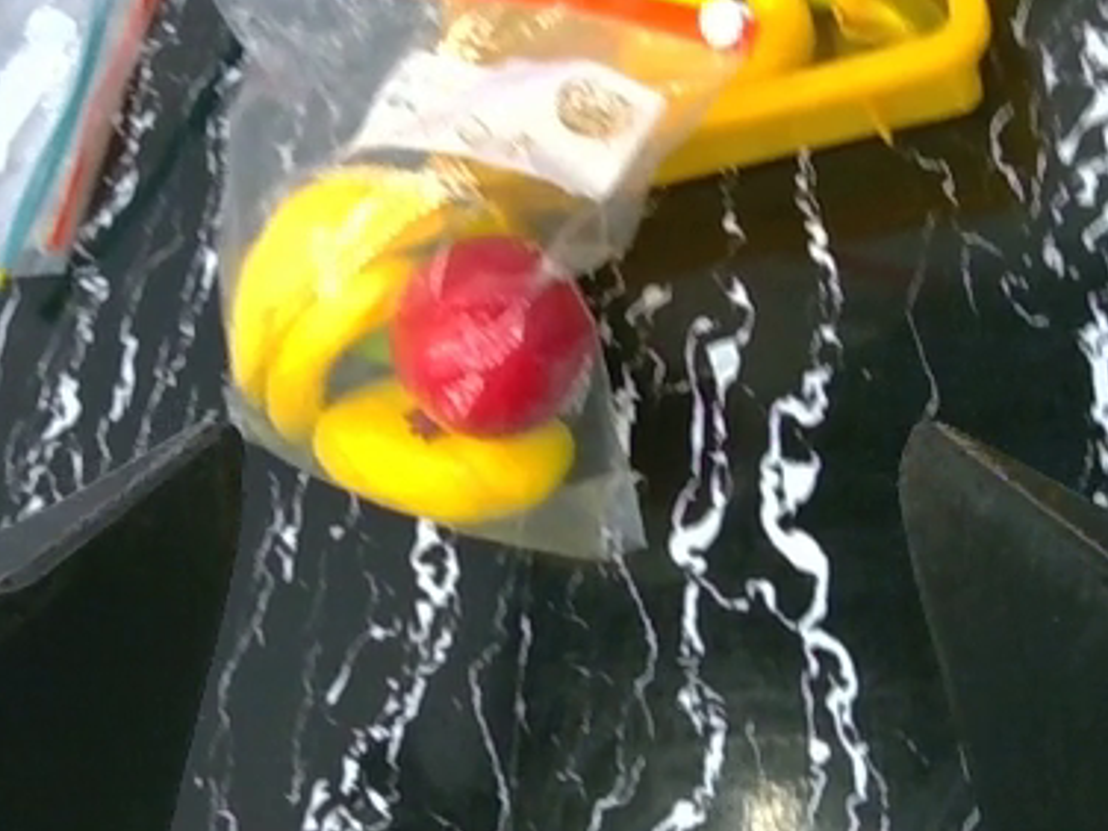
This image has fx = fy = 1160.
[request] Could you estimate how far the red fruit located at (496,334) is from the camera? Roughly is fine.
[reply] 413 millimetres or so.
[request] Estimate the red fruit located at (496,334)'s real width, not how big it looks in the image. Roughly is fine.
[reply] 71 millimetres wide.
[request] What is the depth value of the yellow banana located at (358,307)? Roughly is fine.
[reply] The depth is 451 millimetres.
